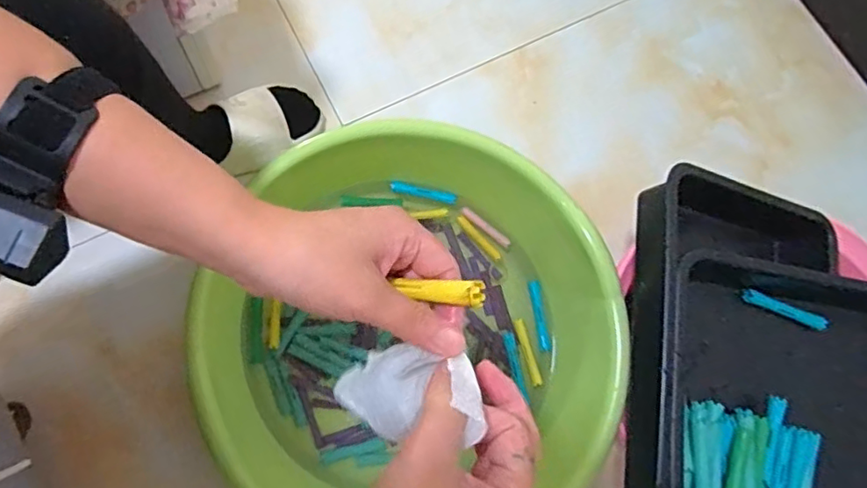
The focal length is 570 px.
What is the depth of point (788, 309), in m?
0.62
